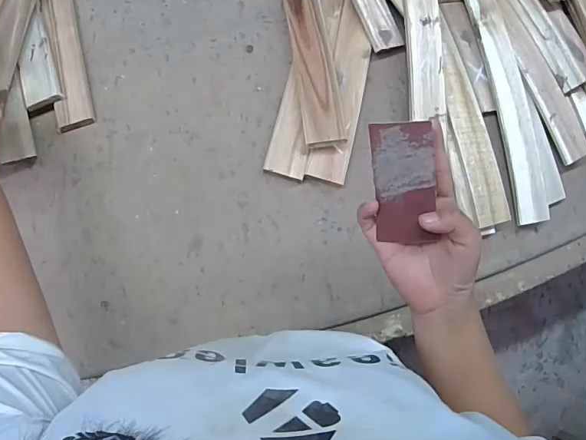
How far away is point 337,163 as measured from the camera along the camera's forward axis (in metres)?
0.586

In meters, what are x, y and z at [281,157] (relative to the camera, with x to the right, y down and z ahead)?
(-0.013, -0.077, 0.575)

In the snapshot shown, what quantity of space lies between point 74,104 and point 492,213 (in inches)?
22.24

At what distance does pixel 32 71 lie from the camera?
0.537 m

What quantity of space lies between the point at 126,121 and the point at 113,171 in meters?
0.070

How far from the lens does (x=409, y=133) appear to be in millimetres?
366

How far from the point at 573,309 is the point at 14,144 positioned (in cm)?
187.1

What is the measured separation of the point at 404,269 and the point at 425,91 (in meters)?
0.284

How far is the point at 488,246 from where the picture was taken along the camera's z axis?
612 millimetres

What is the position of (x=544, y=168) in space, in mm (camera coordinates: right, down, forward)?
(374, -66, 617)

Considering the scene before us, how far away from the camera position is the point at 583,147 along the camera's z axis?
619 millimetres

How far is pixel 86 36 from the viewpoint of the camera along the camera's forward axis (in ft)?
1.936

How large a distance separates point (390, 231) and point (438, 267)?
0.176 ft

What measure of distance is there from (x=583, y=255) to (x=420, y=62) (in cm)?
39.9

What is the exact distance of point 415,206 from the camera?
1.266ft

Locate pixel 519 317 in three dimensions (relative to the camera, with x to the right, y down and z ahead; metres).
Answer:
(0.814, 0.347, 1.510)

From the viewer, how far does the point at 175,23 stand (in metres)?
0.611

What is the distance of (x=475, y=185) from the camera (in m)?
0.585
